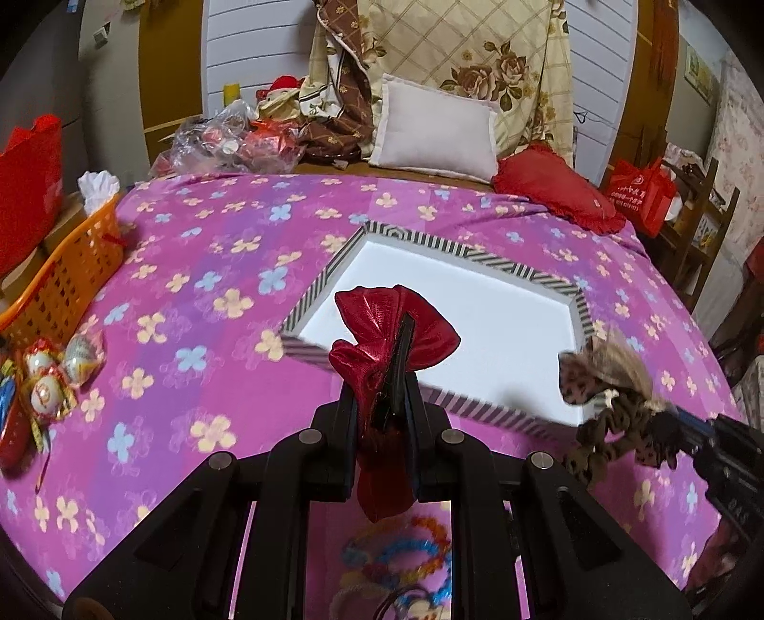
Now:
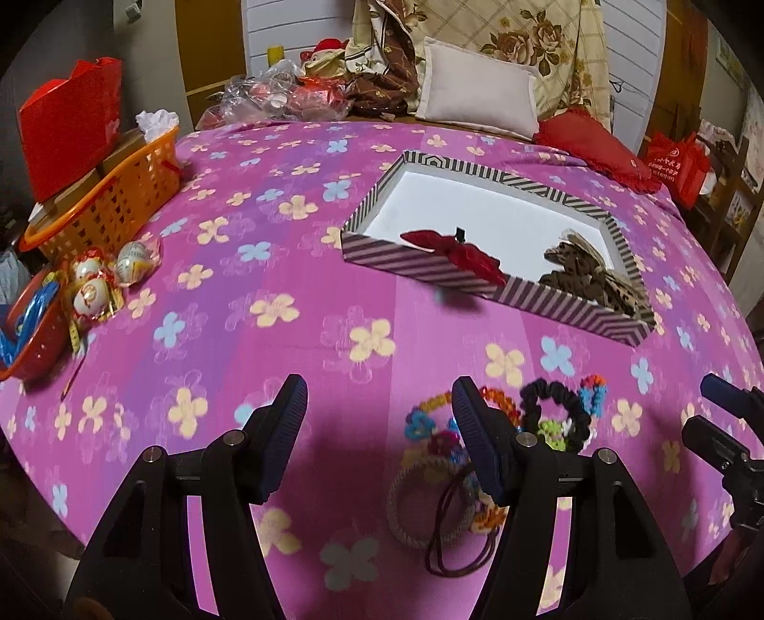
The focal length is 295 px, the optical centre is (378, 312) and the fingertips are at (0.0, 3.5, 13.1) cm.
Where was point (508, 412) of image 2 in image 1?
[439, 539]
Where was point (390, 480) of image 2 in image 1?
[331, 596]
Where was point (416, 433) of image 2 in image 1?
[351, 562]
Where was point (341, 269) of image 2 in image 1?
[277, 382]
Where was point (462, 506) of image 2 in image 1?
[395, 617]
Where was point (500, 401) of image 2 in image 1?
[432, 528]
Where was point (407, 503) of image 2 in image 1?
[346, 616]
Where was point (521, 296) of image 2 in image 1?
[457, 404]
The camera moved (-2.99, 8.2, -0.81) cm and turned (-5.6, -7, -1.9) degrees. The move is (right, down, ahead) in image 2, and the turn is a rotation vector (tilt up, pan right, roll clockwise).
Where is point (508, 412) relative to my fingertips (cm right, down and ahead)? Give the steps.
In image 1: (439, 539)
Lens distortion: too large to triangulate
Depth ~ 18.3 cm
Right of the camera ~ 9.1 cm
Down from the camera ~ 7.0 cm
From the fingertips = (right, down, depth) - fingertips = (9.1, 7.0, 18.3) - (0.0, 3.5, 13.1) = (9.1, 3.5, 5.2) cm
Would the fingertips close on that exact spot? no
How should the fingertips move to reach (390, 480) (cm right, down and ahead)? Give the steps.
In image 1: (331, 596)
Lens distortion: too large to triangulate
Depth ~ 16.3 cm
Right of the camera ~ 0.8 cm
Down from the camera ~ 10.5 cm
From the fingertips = (right, down, depth) - fingertips = (0.8, 10.5, 16.3) - (0.0, 3.5, 13.1) = (0.8, 7.0, 3.2) cm
Would the fingertips close on that exact spot? no
